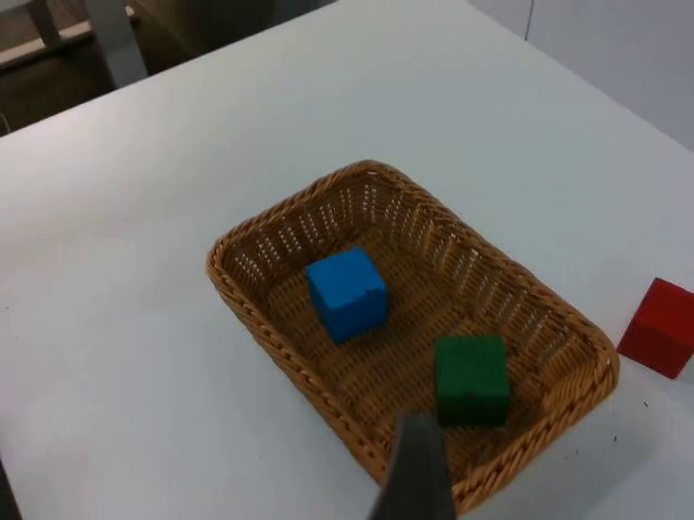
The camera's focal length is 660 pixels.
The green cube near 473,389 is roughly 4.9 centimetres across.
